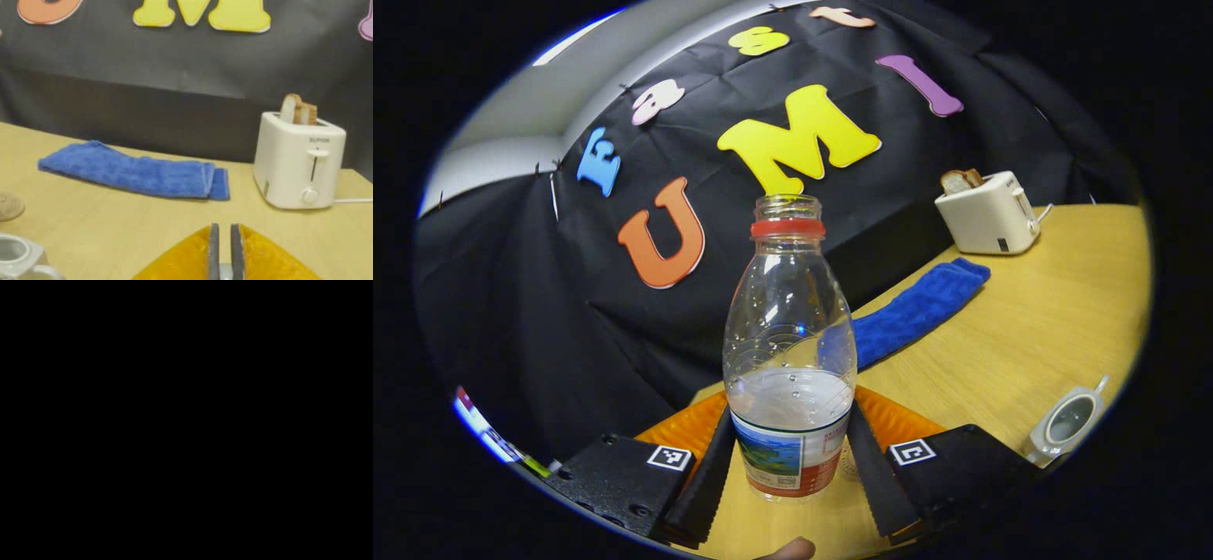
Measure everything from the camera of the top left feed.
Prompt: Camera-to-blue cloth at (135, 173) range?
Response: 0.608 m

Prompt: Depth reading at the toaster at (299, 159)?
Response: 0.477 m

Prompt: Compute the depth of the teapot at (11, 265) in camera coordinates.
Response: 0.209 m

Prompt: I'd like the distance from the camera to pixel (96, 24).
Response: 0.787 m

Prompt: how far apart the teapot at (11, 265) and the toaster at (299, 159)
Response: 0.431 m

Prompt: Tell me which of pixel (261, 214) and pixel (187, 131) is more distant from the lens.
Response: Pixel (187, 131)

